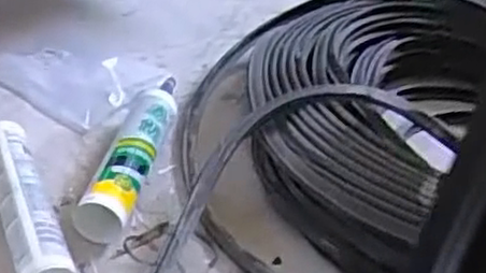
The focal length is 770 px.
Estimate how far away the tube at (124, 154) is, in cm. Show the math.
Endpoints: (175, 79), (87, 241)
Physical size ≈ 19.7 cm
Size in pixels = √((175 - 87)² + (241 - 79)²) = 184 px
Depth = focal length · physical size / size in pixels = 770 · 19.7 / 184 = 82.4 cm
